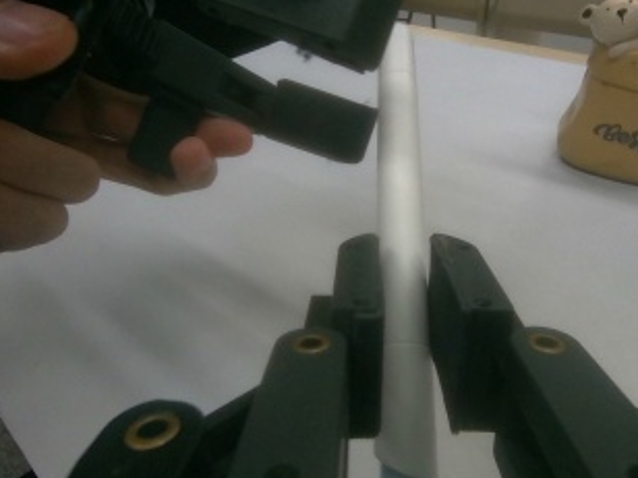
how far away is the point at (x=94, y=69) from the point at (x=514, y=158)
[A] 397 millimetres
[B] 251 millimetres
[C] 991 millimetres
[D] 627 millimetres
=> B
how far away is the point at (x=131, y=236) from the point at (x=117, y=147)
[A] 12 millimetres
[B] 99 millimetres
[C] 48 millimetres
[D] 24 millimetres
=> B
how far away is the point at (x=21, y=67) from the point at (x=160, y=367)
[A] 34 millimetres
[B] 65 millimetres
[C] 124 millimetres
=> C
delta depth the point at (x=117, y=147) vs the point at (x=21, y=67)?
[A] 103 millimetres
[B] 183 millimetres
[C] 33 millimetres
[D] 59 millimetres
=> D
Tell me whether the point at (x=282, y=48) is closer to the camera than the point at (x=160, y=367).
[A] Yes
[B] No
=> B
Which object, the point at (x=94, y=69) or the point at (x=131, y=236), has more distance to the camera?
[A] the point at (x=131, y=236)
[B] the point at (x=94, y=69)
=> A
